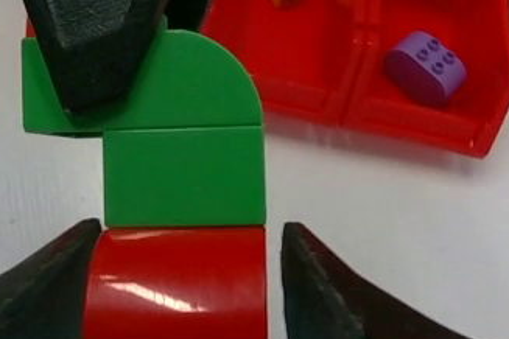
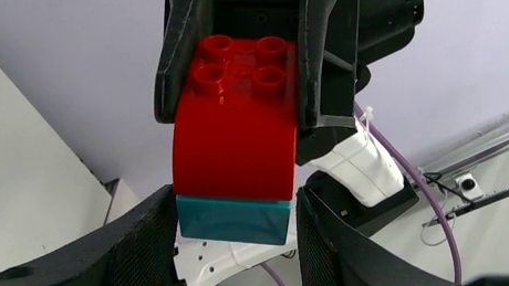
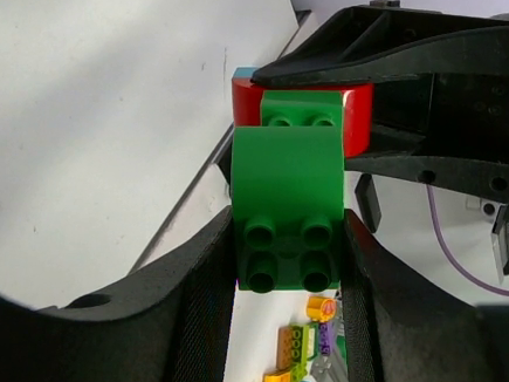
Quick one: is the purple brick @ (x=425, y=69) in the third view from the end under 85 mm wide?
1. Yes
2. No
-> 1. Yes
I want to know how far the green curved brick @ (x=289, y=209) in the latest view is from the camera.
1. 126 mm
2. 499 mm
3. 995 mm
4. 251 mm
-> 1. 126 mm
